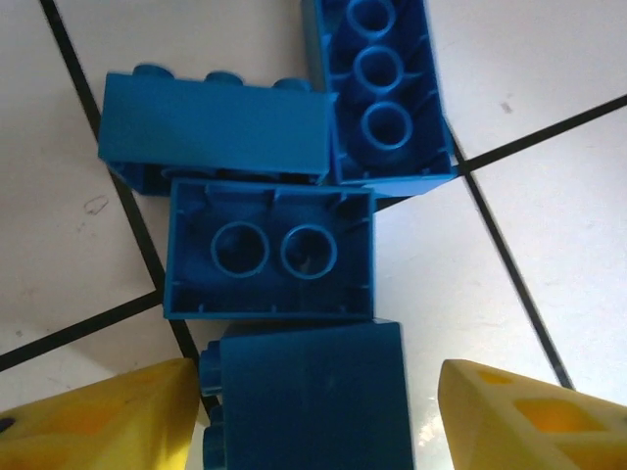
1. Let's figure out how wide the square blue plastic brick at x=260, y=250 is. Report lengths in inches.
Something like 1.2 inches.
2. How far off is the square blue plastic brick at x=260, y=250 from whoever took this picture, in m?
It's about 0.092 metres away.
